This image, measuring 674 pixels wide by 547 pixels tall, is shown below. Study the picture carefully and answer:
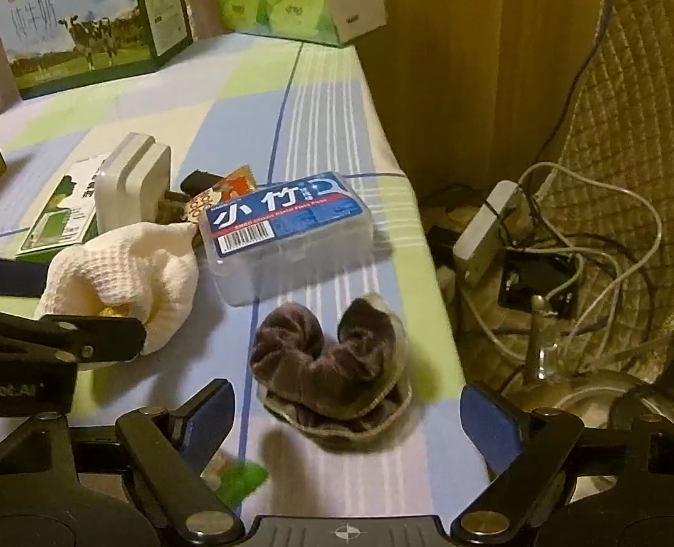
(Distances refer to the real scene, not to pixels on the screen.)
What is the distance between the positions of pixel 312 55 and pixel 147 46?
0.736 ft

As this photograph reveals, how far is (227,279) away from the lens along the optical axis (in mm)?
230

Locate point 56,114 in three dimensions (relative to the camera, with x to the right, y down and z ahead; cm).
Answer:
(-37.0, -20.9, 51.3)

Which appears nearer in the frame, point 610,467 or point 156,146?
point 610,467

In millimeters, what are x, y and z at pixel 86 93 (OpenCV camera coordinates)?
(-348, -250, 551)

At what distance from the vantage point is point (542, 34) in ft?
2.235

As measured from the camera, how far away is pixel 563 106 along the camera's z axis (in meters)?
0.781

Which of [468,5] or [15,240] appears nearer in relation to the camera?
[15,240]

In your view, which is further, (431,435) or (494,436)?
(431,435)

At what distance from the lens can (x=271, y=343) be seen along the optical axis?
175 millimetres

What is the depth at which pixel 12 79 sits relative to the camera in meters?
0.599

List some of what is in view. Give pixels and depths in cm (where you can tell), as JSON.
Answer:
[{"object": "small green wrapper", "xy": [239, 478], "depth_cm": 16.7}, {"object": "dark velvet scrunchie", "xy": [333, 362], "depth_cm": 16.7}, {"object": "clear blue-labelled box", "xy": [286, 234]}]

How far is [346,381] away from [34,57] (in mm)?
697

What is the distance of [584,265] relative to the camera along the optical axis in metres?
0.658

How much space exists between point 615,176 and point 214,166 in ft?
1.902

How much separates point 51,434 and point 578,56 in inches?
35.88

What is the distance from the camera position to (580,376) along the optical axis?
35.6 cm

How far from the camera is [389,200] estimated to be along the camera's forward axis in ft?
0.962
